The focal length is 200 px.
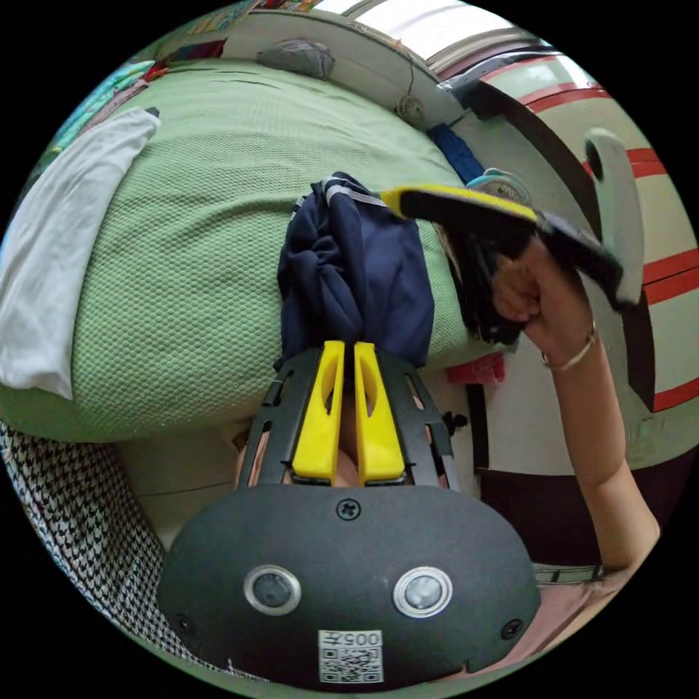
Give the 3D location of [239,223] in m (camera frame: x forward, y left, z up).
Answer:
(0.208, 0.147, 0.168)

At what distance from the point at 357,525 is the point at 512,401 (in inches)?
59.99

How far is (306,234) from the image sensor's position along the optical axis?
0.22 metres

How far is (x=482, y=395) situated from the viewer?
127.2cm

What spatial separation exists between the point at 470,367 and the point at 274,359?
1.15 meters

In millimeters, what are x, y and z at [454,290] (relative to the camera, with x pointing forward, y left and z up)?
(447, -245, 151)

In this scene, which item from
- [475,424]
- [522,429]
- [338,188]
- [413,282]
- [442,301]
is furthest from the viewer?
[475,424]

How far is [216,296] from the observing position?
194 millimetres

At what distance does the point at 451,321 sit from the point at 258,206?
1.358ft

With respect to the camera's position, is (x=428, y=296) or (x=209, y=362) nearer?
(x=209, y=362)

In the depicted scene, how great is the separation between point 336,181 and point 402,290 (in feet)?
0.63

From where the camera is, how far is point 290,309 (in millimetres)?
220

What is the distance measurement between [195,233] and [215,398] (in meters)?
0.20

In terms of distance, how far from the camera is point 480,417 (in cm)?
128.9

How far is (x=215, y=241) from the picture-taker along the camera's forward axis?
0.19m

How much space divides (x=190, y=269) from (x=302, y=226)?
14.3 cm

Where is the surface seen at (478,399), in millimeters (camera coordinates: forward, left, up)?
(1300, -901, -332)

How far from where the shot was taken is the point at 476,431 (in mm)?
1314

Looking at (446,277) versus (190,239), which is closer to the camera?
(190,239)

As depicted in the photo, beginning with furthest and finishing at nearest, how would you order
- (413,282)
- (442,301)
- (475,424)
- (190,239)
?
1. (475,424)
2. (442,301)
3. (413,282)
4. (190,239)

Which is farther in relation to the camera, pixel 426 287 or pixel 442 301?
pixel 442 301

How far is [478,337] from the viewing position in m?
0.48

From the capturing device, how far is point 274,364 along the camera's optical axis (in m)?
0.22
